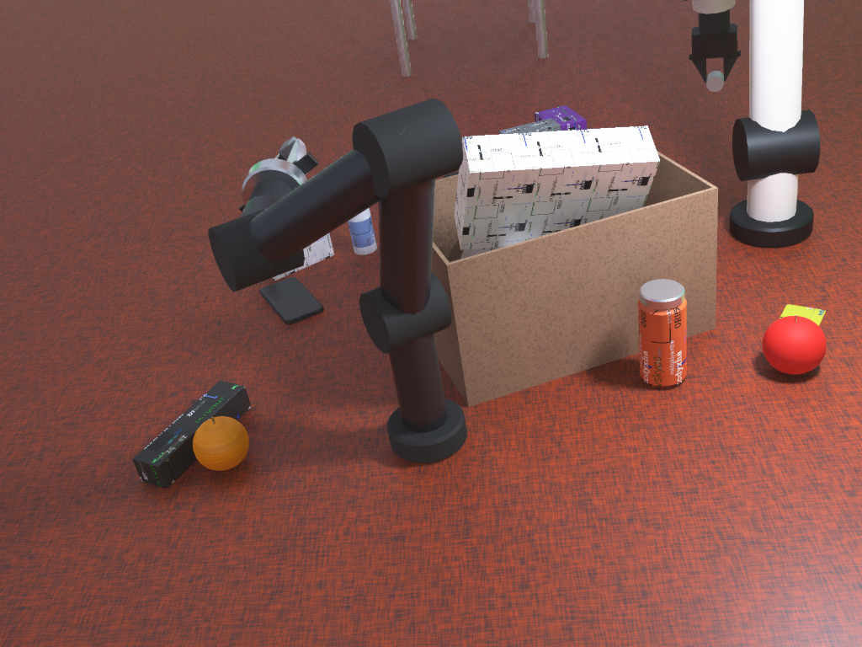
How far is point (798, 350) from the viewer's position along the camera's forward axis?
46.31 inches

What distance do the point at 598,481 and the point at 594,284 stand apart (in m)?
0.272

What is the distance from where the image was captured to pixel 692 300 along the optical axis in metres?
1.296

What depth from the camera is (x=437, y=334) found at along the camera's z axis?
4.349ft

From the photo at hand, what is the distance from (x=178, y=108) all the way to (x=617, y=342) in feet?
5.860

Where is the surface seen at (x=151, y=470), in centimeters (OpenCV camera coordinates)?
(-36.0, 18.9, 119.8)

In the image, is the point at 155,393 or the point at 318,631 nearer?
the point at 318,631

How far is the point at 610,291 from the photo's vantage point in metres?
1.245

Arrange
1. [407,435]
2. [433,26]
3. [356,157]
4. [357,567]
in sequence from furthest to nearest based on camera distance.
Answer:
[433,26] > [407,435] > [357,567] > [356,157]

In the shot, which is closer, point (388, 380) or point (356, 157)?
point (356, 157)

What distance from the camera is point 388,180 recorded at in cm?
89.3

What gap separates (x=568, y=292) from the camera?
122.4 cm

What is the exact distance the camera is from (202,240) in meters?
1.849

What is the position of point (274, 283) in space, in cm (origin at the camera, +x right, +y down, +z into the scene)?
(-27.4, -7.0, 163.0)

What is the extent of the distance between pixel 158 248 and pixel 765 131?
1.144 metres

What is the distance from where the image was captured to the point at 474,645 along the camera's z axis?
928 millimetres

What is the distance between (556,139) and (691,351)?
36.0 cm

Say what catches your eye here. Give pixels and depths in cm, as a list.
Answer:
- phone (291, 301): 156.7 cm
- jar (662, 333): 118.3 cm
